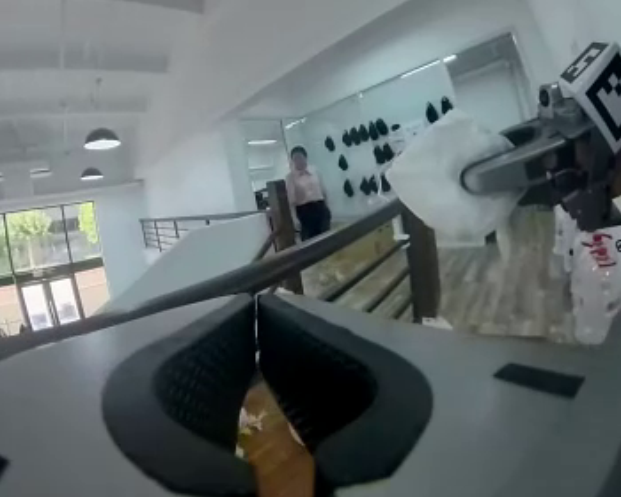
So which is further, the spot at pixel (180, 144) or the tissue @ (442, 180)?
spot at pixel (180, 144)
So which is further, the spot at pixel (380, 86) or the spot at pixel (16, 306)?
spot at pixel (16, 306)
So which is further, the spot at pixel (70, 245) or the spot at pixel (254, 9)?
spot at pixel (70, 245)
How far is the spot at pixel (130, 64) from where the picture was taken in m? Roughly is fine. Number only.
2.7
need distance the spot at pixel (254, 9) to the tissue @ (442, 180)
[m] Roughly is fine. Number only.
2.7
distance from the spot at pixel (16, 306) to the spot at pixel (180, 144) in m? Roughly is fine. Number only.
6.0
